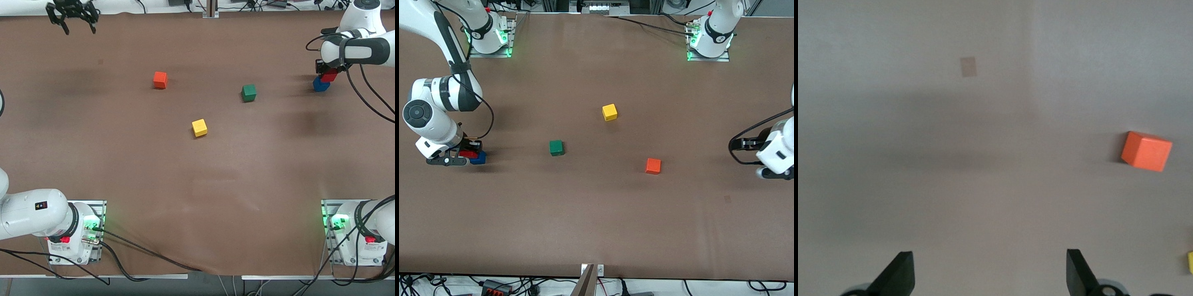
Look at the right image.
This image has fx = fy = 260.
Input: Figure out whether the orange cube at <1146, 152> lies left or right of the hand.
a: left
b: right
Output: b
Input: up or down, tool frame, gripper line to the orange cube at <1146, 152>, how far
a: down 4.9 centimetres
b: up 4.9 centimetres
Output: b
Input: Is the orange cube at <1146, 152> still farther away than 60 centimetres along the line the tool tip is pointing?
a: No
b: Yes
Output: a
